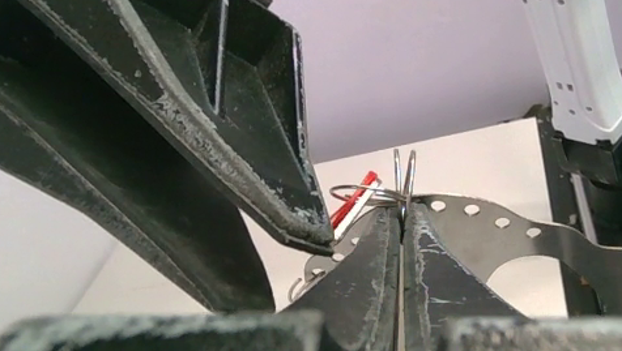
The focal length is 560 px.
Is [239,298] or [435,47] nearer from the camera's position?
[239,298]

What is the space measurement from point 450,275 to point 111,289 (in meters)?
0.89

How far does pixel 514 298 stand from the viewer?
1.871 feet

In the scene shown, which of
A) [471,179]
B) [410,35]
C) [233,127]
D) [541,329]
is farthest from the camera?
[410,35]

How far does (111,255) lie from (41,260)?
0.386ft

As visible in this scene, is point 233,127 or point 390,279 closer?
point 390,279

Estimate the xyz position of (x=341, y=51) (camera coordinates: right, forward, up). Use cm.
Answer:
(5.0, 88.2, 19.6)

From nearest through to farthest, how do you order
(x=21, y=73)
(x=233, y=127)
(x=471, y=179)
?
1. (x=233, y=127)
2. (x=21, y=73)
3. (x=471, y=179)

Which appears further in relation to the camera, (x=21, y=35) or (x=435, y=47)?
(x=435, y=47)

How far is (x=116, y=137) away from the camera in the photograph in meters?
0.14

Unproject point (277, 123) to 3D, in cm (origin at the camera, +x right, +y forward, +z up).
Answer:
(-0.8, 14.2, 1.3)

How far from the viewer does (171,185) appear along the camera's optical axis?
140 mm

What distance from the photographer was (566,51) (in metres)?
0.42

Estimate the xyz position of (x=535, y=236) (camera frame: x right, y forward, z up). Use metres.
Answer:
(0.064, 0.154, -0.018)

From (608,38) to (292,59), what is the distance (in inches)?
14.52

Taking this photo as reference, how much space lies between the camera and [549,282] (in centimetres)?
56.6

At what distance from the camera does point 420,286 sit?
3.53 inches

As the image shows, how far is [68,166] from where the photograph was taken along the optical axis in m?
0.13

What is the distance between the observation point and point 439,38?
0.83m

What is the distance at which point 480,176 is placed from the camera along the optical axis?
0.74 metres

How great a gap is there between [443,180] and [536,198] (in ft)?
0.47

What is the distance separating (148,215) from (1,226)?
0.82 metres

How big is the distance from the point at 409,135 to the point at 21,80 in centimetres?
83.9
